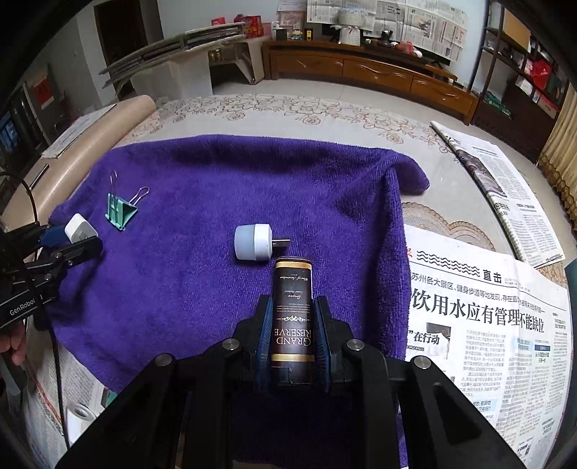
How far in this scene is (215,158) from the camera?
0.623 feet

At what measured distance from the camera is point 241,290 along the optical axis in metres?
0.137

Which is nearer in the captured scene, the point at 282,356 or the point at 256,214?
the point at 282,356

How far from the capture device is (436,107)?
4.225 ft

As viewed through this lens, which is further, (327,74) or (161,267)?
(327,74)

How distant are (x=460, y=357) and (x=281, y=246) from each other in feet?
0.498

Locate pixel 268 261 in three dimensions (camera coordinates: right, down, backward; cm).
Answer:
(-1.6, 1.0, -14.8)

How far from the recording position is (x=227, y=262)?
0.484 ft

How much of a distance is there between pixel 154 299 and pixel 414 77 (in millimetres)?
1997

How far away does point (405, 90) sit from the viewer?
1.280 m

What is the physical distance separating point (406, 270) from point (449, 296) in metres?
0.066

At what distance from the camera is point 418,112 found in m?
1.237

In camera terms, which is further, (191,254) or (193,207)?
(193,207)

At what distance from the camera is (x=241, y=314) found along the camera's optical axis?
0.129 meters

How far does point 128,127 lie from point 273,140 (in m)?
0.364

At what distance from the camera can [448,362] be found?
0.109 m

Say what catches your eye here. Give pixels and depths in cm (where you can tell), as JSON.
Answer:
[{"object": "adapter", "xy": [80, 227]}, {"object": "clip", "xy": [121, 213], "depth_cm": 16.0}, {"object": "purple towel", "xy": [224, 173], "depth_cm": 19.5}, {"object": "small white USB light", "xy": [252, 242], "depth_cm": 13.2}]

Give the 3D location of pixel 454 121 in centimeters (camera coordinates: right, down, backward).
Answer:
(133.2, -103.3, -124.7)
